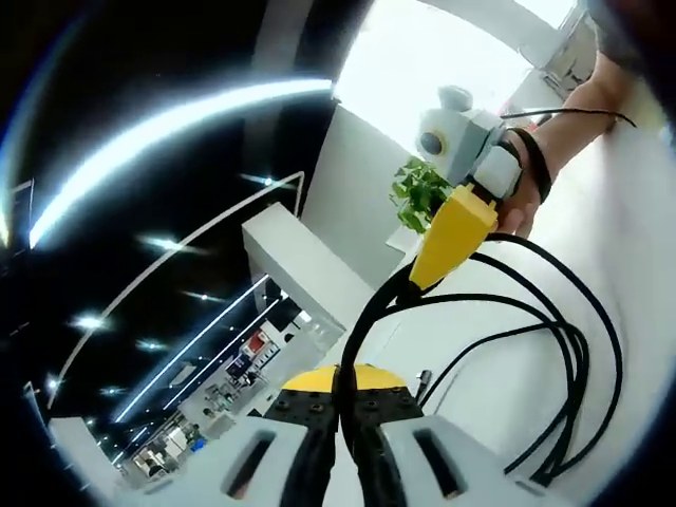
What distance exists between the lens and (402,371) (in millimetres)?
286

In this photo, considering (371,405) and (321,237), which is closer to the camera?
(371,405)

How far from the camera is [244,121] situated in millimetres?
1922

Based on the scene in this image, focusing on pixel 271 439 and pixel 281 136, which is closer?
pixel 271 439

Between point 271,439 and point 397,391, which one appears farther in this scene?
point 397,391

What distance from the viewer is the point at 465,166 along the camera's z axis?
0.162 m

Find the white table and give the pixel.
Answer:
(634, 232)

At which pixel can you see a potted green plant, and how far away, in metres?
[420,192], 0.853 metres

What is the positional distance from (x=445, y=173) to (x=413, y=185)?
2.521 ft

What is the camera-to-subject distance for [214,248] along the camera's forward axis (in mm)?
3132

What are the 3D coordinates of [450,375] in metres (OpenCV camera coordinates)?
(0.109, 0.123, 0.190)

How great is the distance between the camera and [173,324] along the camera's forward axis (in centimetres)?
329.2

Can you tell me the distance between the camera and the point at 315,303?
2.801 metres

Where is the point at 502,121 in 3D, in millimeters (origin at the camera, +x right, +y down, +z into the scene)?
(131, -114, 127)

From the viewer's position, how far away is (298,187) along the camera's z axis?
3649 mm

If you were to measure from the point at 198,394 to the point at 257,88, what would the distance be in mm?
5889

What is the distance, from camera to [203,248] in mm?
2917

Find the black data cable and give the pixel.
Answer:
[575,350]

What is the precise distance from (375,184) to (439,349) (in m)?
2.864

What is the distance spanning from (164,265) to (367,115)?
3397mm
